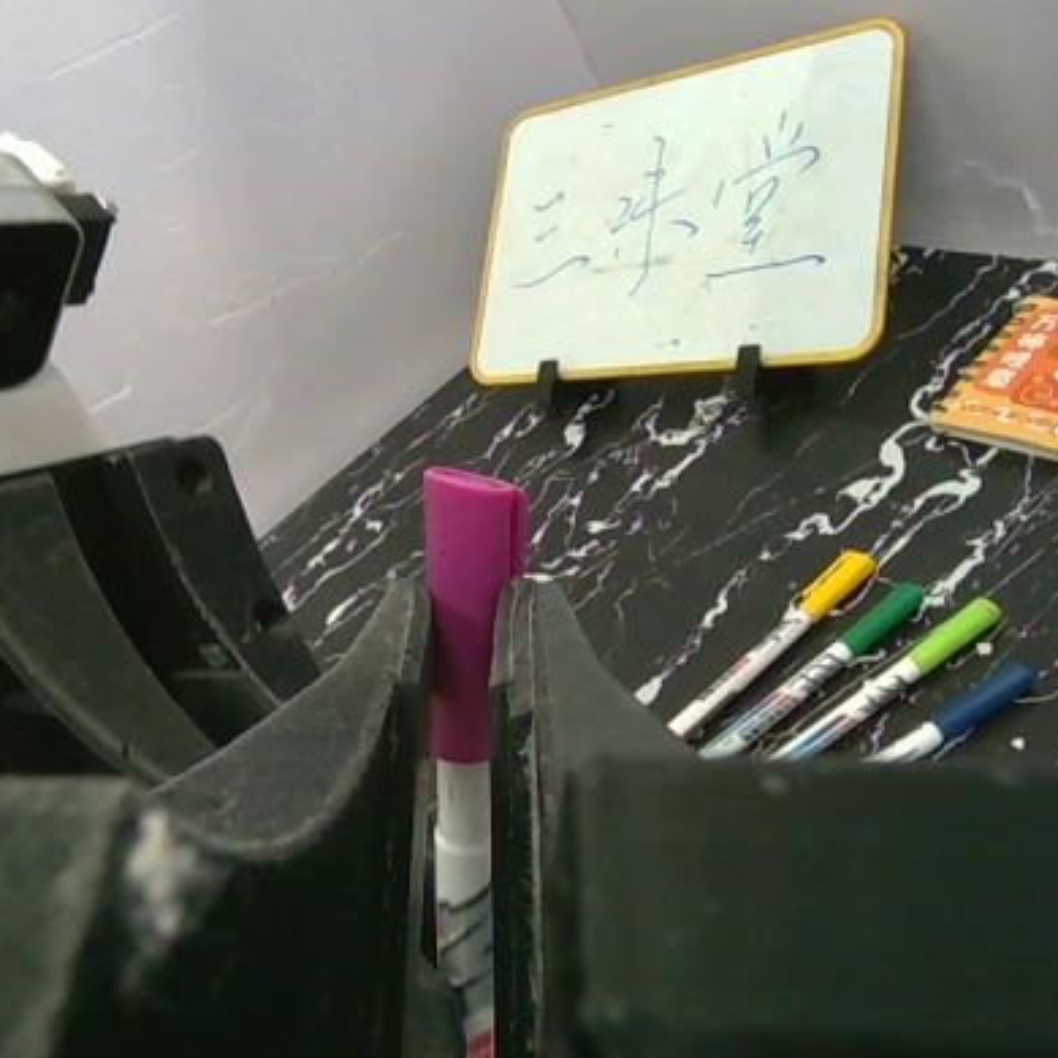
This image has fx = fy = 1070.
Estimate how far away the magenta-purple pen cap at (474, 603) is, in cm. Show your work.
Real size ≈ 4.1 cm
Edges: (474, 473), (474, 760)
Size in pixels = 760 - 473 = 287 px
Distance = focal length * real size / size in pixels = 1070 * 4.1 / 287 = 15.3 cm
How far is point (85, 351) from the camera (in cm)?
72.5
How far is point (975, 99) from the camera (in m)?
0.618
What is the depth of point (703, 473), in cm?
61.1
